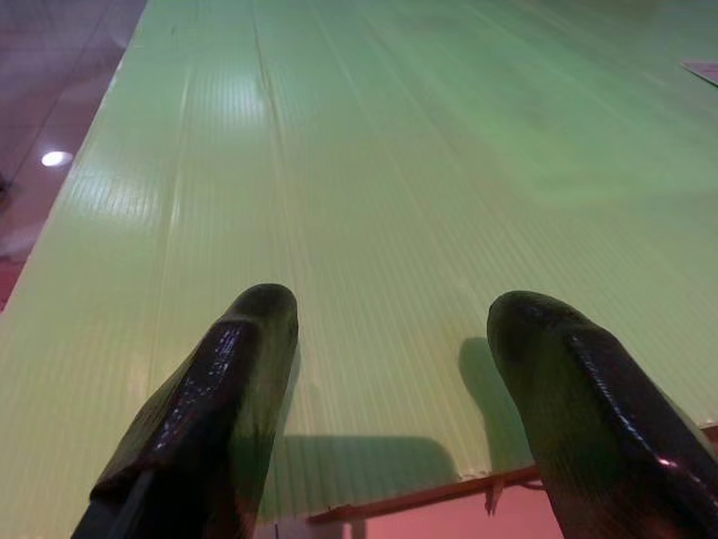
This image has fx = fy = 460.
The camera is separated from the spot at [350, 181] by 7.6 in.
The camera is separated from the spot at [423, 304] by 5.6 in.
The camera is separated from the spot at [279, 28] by 13.3 in.
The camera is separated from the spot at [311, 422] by 4.4 in.
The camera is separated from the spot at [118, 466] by 2.4 in.
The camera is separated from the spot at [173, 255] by 6.0 in.
